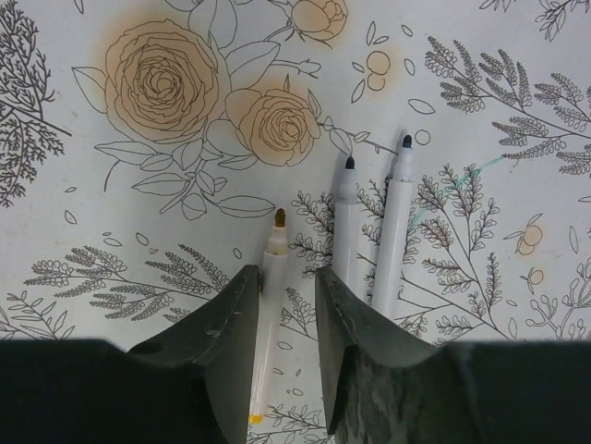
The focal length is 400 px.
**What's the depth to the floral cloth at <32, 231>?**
0.134 m.

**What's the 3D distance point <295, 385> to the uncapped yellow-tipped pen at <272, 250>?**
0.062 m.

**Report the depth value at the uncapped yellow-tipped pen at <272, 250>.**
0.152 m.

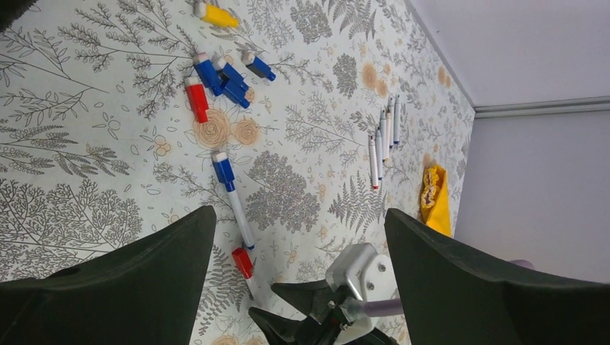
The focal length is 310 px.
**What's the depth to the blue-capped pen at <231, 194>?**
0.315 m.

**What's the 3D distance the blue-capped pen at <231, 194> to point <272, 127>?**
0.093 m.

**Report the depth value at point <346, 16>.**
0.440 m.

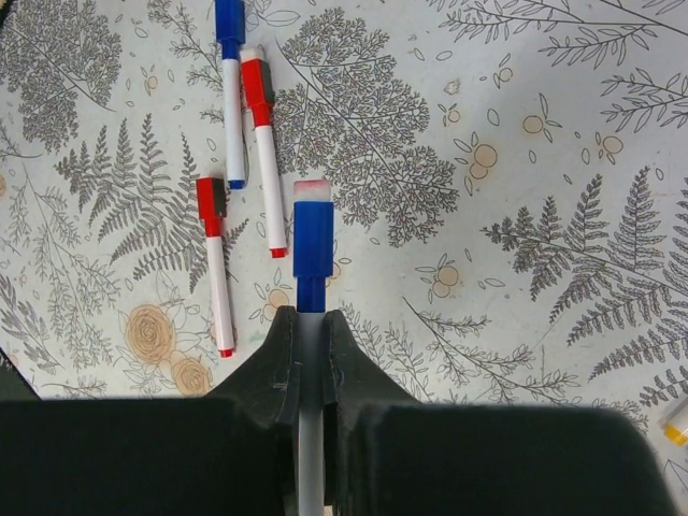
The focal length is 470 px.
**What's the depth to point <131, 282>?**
0.297 m.

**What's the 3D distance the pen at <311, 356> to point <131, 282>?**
0.236 m.

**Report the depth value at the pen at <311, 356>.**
0.102 m.

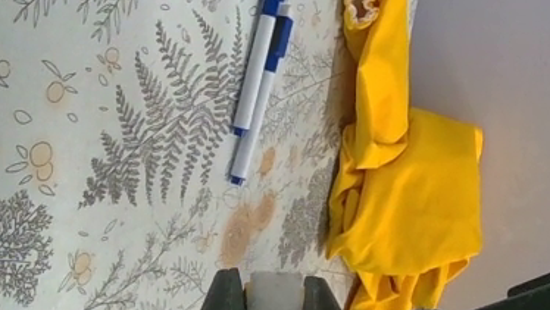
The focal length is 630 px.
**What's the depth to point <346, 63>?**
0.537 m.

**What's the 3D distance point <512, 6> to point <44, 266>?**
0.618 m.

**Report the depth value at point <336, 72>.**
0.516 m.

